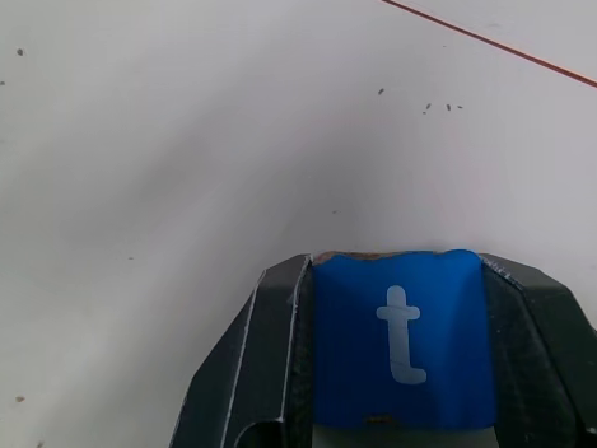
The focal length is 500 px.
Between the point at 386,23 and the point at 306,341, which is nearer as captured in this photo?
the point at 306,341

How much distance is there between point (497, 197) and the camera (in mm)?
115

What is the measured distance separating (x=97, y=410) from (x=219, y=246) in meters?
0.042

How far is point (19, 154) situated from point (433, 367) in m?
0.110

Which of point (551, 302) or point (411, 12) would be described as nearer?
point (551, 302)

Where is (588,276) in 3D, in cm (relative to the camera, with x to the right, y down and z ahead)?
(6.1, 1.1, 10.3)

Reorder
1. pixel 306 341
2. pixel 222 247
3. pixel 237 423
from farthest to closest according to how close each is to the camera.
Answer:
pixel 222 247
pixel 306 341
pixel 237 423

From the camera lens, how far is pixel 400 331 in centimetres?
9.0

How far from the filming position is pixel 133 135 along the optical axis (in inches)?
5.04

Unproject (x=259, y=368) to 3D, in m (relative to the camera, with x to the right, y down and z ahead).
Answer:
(-0.005, 0.019, 0.066)

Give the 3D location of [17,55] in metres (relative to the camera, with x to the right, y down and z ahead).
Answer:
(-0.079, -0.047, 0.142)

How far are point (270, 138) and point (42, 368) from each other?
7.3 cm

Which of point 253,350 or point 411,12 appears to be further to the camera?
point 411,12

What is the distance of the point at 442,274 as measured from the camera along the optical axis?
0.298 ft

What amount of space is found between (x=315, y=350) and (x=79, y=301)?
54 millimetres

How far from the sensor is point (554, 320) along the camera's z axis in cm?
7.0

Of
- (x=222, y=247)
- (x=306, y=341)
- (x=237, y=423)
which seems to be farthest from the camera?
(x=222, y=247)

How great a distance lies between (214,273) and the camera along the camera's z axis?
0.364ft

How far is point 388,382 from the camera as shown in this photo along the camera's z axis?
0.087 m

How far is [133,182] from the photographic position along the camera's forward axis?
0.122 m

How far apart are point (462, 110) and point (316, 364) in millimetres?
76

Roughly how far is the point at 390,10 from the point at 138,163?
82 millimetres

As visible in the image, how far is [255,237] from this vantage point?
0.114 meters
